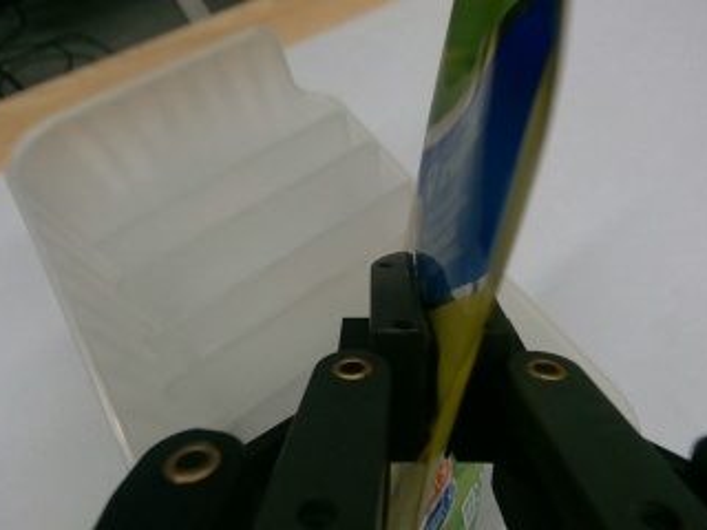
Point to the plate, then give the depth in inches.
no plate visible
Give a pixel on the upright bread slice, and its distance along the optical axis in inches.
not in the image
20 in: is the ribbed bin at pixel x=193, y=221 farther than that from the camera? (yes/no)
no
